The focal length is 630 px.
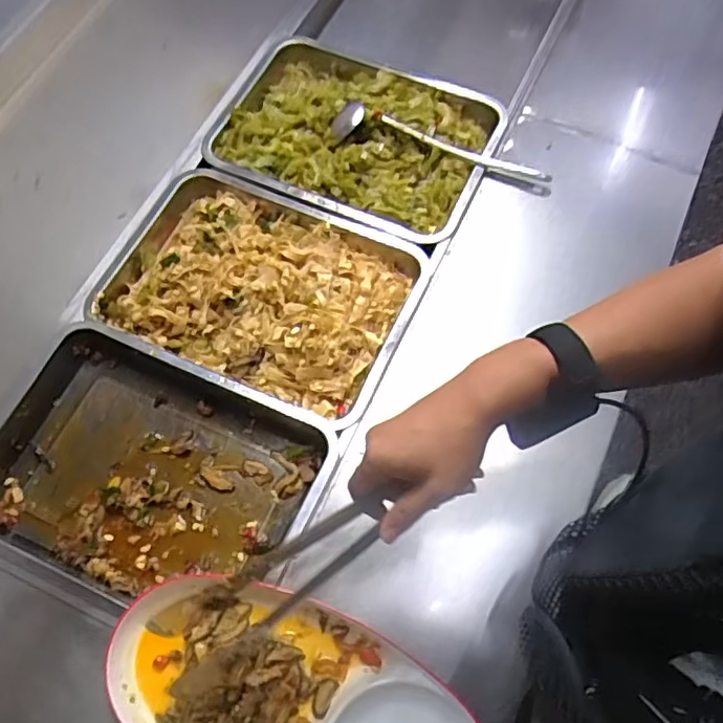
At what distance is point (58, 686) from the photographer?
55.6cm

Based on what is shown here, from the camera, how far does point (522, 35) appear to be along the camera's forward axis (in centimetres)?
112.8

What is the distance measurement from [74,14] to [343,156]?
1.717ft

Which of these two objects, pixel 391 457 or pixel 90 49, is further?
pixel 90 49

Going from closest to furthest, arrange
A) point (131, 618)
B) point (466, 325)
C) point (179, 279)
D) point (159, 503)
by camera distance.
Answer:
point (131, 618), point (159, 503), point (179, 279), point (466, 325)

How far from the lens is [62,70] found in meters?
0.885

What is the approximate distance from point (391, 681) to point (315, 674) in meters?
0.069

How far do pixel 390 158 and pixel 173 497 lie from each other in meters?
0.524

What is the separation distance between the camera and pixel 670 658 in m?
0.352

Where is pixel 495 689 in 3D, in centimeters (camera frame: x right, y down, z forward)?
(12.3, 30.2, 55.3)

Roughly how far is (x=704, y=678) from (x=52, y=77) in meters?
0.990

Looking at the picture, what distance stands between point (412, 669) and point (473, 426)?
0.795 ft

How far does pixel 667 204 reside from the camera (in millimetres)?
865

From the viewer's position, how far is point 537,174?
0.854 m

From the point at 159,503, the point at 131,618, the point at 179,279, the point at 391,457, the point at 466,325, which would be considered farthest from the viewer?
the point at 466,325

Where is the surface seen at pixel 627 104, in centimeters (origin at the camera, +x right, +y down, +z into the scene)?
(52.6, -50.5, 131.0)

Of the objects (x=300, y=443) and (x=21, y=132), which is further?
(x=21, y=132)

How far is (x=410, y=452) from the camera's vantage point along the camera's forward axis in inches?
17.11

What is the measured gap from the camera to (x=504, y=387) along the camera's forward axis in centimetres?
44.2

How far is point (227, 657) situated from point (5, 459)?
39.2 cm

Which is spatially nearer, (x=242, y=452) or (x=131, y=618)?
(x=131, y=618)

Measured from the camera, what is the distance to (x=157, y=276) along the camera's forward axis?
765 mm

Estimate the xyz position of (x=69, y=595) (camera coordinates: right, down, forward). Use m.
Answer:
(-0.284, 0.228, 0.586)
